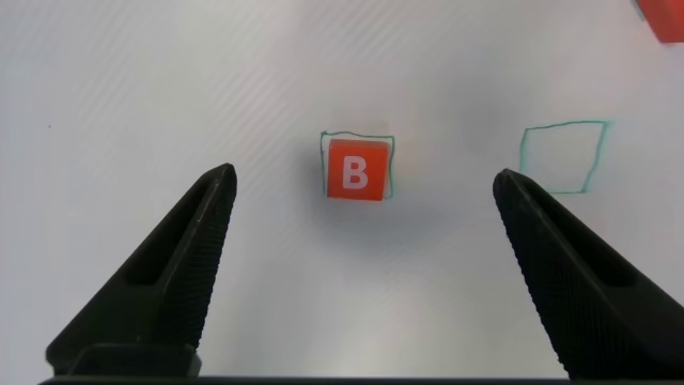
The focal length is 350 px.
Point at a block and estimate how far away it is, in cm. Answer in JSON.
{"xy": [357, 156], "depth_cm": 17.7}
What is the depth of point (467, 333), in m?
0.23
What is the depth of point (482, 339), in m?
0.23
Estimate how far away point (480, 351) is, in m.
0.24
